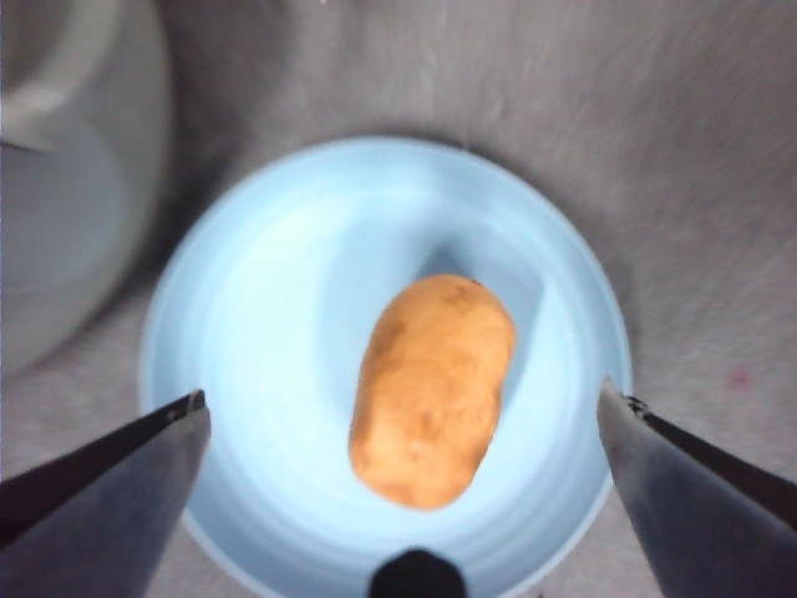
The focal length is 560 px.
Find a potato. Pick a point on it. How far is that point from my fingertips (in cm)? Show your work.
Where the fingertips would meet: at (407, 405), depth ~ 13.4 cm
Potato: at (436, 364), depth ~ 20.1 cm
Forward = object depth - fingertip depth = 20.1 - 13.4 = 6.7 cm
Right of the fingertips ~ 1.0 cm
Down from the fingertips ~ -0.2 cm
Distance = sqrt(forward**2 + right**2 + down**2) = sqrt(6.7**2 + 1.0**2 + (-0.2)**2) = 6.8 cm
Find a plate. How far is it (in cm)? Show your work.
Pixel: (275, 289)
Opposite edges: (142, 369), (629, 365)
Size in pixels = sqrt((629 - 142)**2 + (369 - 365)**2) = 487 px
Physical size ~ 20.1 cm
Distance from the camera = focal length * physical size / size in pixels = 560 * 20.1 / 487 = 23.1 cm
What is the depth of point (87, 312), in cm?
22.6
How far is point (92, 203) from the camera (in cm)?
19.1
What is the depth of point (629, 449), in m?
0.12
